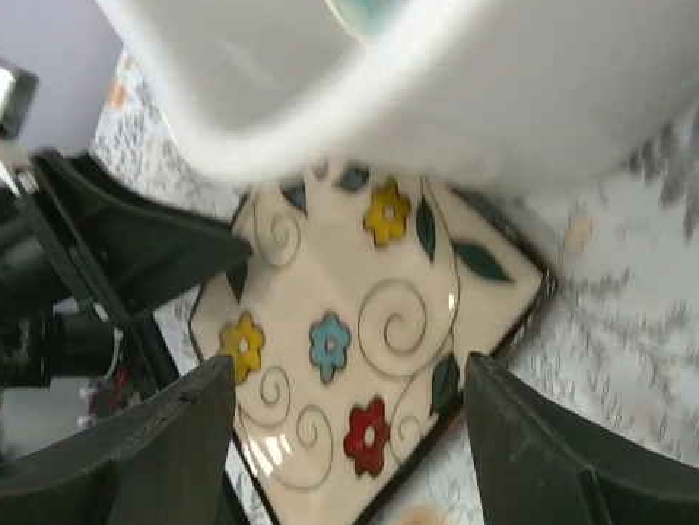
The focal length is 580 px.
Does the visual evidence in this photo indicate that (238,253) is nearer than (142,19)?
No

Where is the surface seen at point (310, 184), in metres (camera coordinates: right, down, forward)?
(-0.024, -0.046, 0.347)

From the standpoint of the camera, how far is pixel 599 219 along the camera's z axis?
0.223m

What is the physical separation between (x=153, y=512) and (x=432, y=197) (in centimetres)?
21.2

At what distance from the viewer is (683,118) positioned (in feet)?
0.672

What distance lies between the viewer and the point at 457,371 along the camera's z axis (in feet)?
0.833

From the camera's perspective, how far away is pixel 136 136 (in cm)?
59.1

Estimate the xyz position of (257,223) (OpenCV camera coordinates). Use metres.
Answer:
(-0.061, -0.025, 0.381)

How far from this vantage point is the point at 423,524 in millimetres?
264

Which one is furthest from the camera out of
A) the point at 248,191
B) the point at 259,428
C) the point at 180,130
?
the point at 248,191

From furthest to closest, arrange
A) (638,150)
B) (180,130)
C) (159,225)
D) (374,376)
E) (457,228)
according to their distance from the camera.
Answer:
1. (159,225)
2. (374,376)
3. (457,228)
4. (638,150)
5. (180,130)

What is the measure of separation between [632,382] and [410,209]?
0.129 m

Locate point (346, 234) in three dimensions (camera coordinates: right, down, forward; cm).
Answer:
(-0.2, -1.5, 31.8)

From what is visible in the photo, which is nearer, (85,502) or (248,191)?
(85,502)

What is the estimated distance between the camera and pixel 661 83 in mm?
172

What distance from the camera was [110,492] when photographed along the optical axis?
72 mm

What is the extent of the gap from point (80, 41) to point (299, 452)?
22.48 inches

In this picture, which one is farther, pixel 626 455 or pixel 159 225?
pixel 159 225

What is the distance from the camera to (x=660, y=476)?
0.070 meters

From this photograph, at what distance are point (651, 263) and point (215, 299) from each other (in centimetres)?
29.0

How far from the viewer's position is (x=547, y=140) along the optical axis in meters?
0.168

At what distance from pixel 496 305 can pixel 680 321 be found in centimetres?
7.1

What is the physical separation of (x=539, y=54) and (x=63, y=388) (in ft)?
2.271
